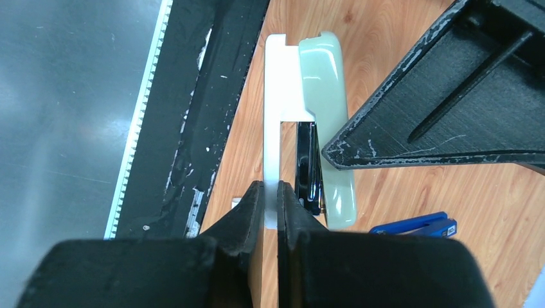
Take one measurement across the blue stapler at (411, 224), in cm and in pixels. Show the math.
Real span ~ 12.4 cm
Opposite edges: (382, 224), (456, 224)
Apparent span = 456 - 382 = 74 px
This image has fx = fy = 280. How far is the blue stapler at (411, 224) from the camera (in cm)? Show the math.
Distance from the camera = focal length * real span / apparent span = 280 * 12.4 / 74 = 46.9 cm
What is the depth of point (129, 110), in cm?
37.2
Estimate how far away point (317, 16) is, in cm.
39.2
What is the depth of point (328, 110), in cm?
13.5
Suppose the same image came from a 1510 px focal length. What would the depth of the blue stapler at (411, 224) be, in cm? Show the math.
Distance from the camera = focal length * real span / apparent span = 1510 * 12.4 / 74 = 253.0 cm
